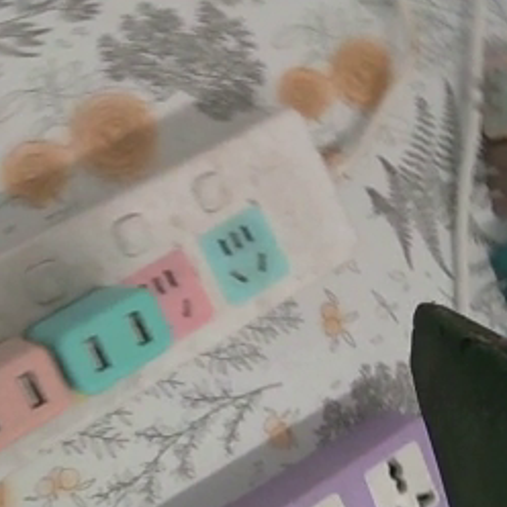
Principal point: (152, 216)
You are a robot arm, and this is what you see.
Query: position of the blue outlet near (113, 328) wrt camera, x right, y down, z forward, units inches?
Result: (-0.6, 1.5, 11.0)
